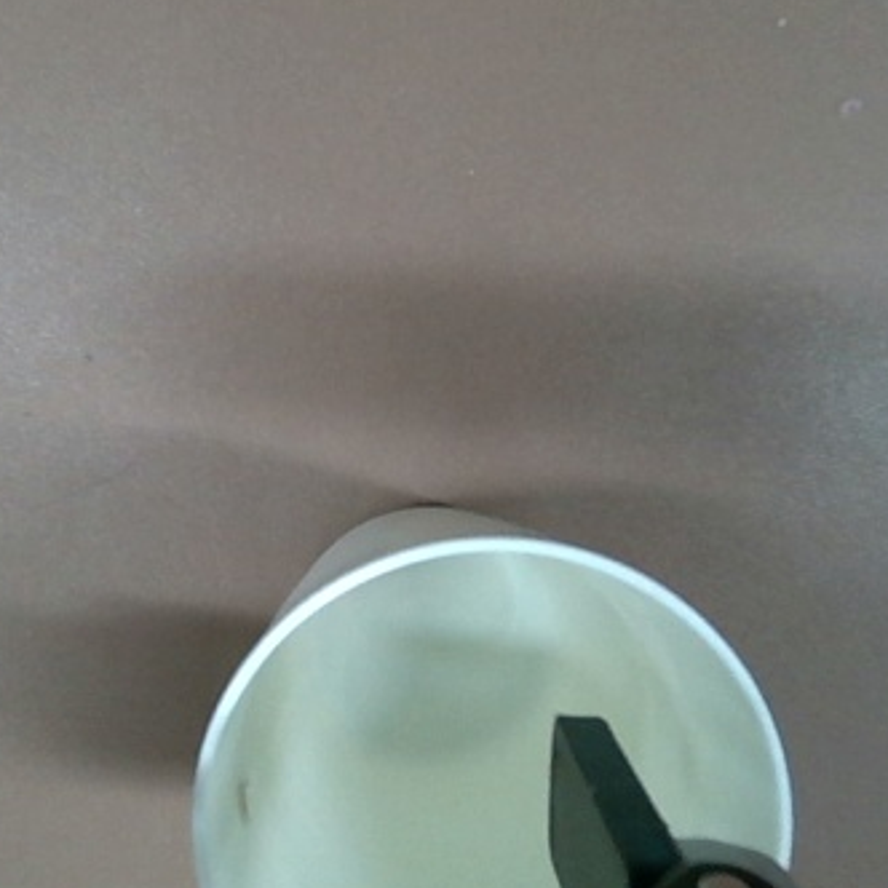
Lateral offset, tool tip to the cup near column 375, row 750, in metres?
0.024m right
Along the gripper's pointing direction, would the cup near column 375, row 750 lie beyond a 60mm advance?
no
